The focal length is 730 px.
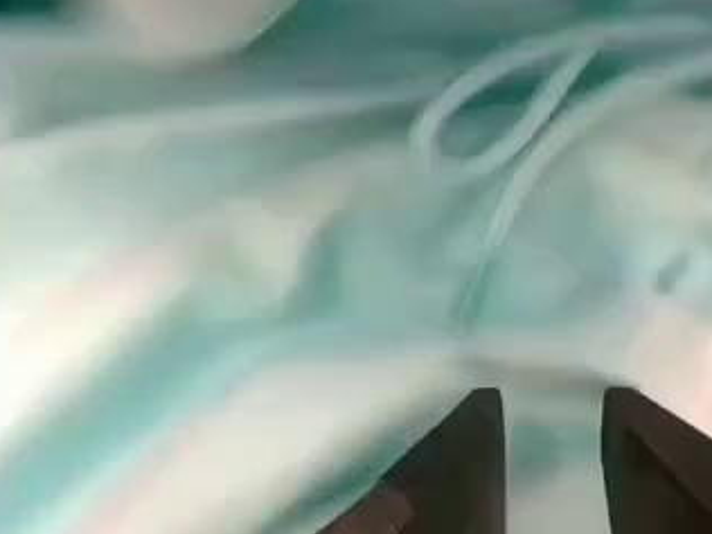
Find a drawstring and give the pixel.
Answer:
(661, 77)

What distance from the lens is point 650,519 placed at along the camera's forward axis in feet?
0.255

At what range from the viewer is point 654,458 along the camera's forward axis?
0.076m

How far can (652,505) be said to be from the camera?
77 mm

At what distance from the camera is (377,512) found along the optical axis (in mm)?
68

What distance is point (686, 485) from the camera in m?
0.068
